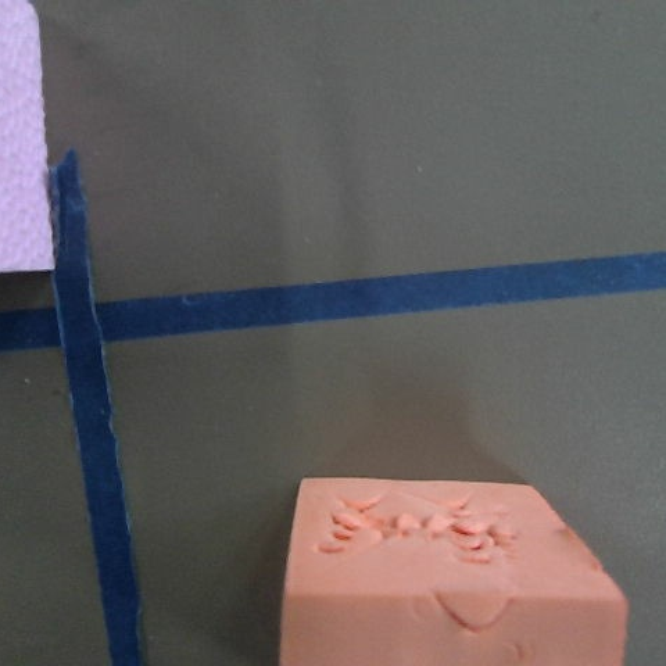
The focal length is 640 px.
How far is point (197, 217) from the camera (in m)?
0.157
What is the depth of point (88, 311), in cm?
15.7
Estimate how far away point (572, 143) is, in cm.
16.2
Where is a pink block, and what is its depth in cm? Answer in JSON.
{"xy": [411, 572], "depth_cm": 11.6}
